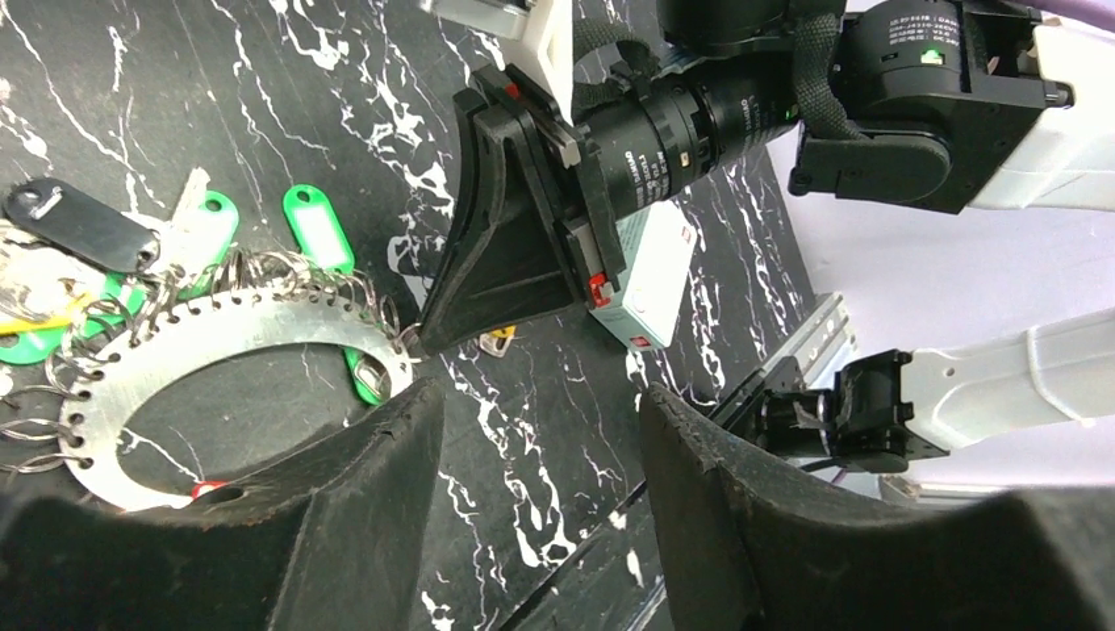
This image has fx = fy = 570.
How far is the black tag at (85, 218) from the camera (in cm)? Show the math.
Real size ≈ 2.2 cm
Edge pixels: (67, 252), (95, 200)
Apparent size = √((95 - 67)² + (252 - 200)²) = 59 px
Depth = focal length · real size / apparent size = 570 · 2.2 / 59 = 21.3 cm
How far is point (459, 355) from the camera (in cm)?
31.8
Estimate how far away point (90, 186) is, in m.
0.214
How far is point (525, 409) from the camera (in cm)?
34.5
